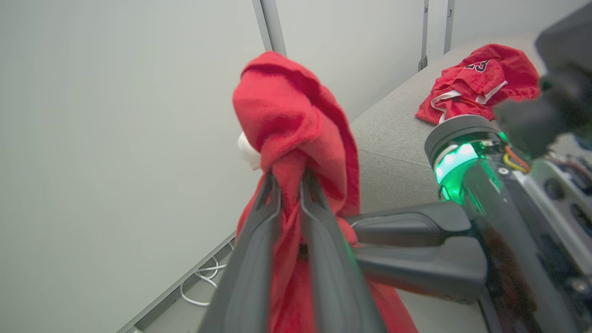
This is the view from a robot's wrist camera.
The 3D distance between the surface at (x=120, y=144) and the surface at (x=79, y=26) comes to 221 millimetres.
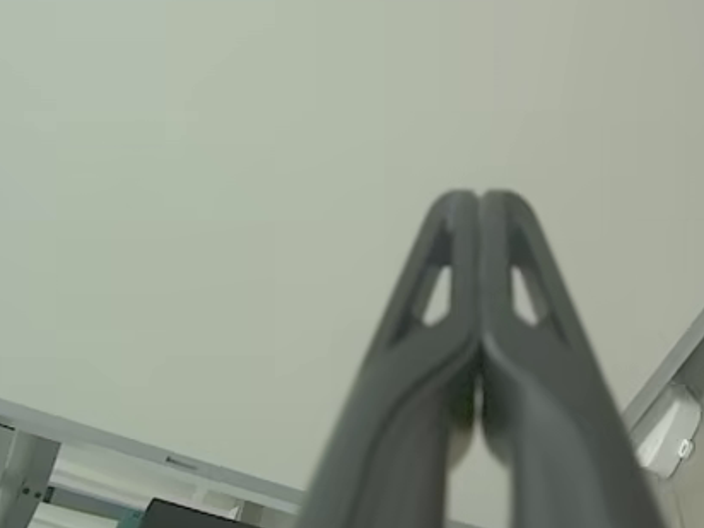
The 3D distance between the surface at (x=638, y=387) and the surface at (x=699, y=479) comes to 113 millimetres.
